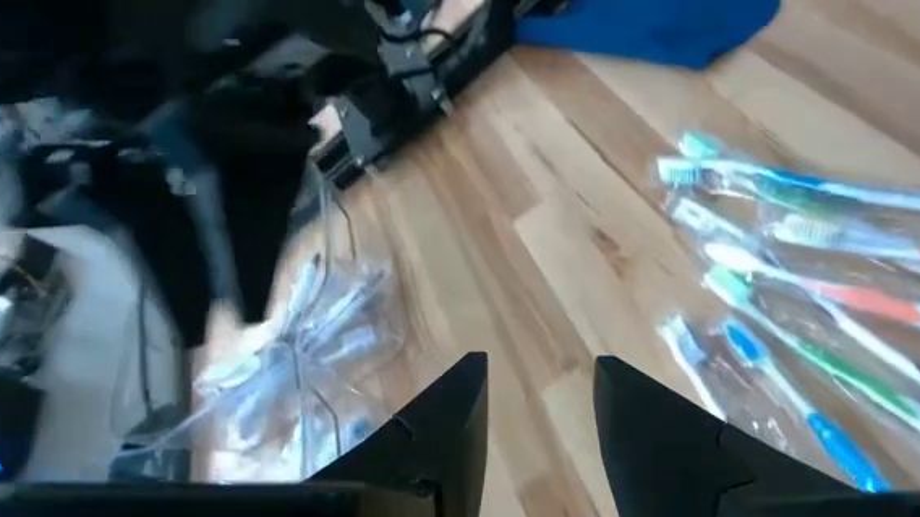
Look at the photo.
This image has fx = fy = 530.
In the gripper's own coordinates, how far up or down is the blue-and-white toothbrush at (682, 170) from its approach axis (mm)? up: 12 millimetres
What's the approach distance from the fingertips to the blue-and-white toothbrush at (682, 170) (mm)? 283 millimetres
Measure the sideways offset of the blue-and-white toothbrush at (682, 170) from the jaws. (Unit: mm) right: 120 millimetres
